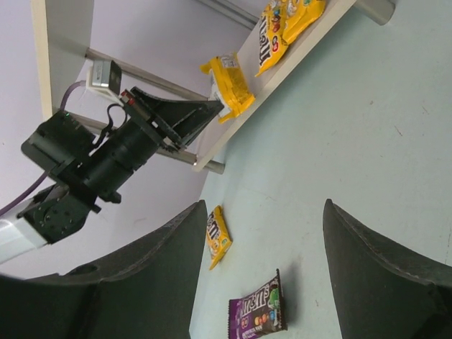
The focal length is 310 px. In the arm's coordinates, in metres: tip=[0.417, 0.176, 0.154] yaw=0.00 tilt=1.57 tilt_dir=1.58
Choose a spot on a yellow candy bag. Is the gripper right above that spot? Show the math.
Yellow candy bag: at (229, 86)
Spot straight below the gripper: (445, 265)
Gap right in the picture ≈ -0.150 m
Gap up in the picture ≈ 0.292 m
Picture right, in the arm's axes = (cos(yaw), sin(yaw)) = (cos(0.00), sin(0.00)) = (1.000, 0.000)
Picture up, in the arm's axes = (-sin(yaw), cos(yaw)) = (0.000, 1.000)
Move = gap right × picture right + gap up × picture up = -0.150 × (1.000, 0.000) + 0.292 × (0.000, 1.000) = (-0.150, 0.292) m
Target = tip + move = (0.417, 0.176) + (-0.150, 0.292) = (0.267, 0.468) m
Length of the move = √((-0.150)² + 0.292²) = 0.328 m
Lined up (within 0.02 m)? 0.328 ≥ 0.02, so no
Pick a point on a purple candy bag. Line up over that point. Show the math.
Purple candy bag: at (256, 319)
Spot straight below the gripper: (445, 265)
Gap right in the picture ≈ -0.229 m
Gap up in the picture ≈ 0.008 m, ignoring height (the point only appears below the landing spot because of the viewpoint)
Picture right, in the arm's axes = (cos(yaw), sin(yaw)) = (cos(0.00), sin(0.00)) = (1.000, 0.000)
Picture up, in the arm's axes = (-sin(yaw), cos(yaw)) = (0.000, 1.000)
Move = gap right × picture right + gap up × picture up = -0.229 × (1.000, 0.000) + 0.008 × (0.000, 1.000) = (-0.229, 0.008) m
Target = tip + move = (0.417, 0.176) + (-0.229, 0.008) = (0.188, 0.184) m
Length of the move = √((-0.229)² + 0.008²) = 0.229 m
Already lined up (within 0.02 m)? 0.229 ≥ 0.02, so no
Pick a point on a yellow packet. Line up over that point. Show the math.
Yellow packet: at (218, 239)
Spot straight below the gripper: (445, 265)
Gap right in the picture ≈ -0.369 m
Gap up in the picture ≈ 0.170 m
Picture right, in the arm's axes = (cos(yaw), sin(yaw)) = (cos(0.00), sin(0.00)) = (1.000, 0.000)
Picture up, in the arm's axes = (-sin(yaw), cos(yaw)) = (0.000, 1.000)
Move = gap right × picture right + gap up × picture up = -0.369 × (1.000, 0.000) + 0.170 × (0.000, 1.000) = (-0.369, 0.170) m
Target = tip + move = (0.417, 0.176) + (-0.369, 0.170) = (0.048, 0.346) m
Length of the move = √((-0.369)² + 0.170²) = 0.406 m
Already lined up (within 0.02 m)? 0.406 ≥ 0.02, so no
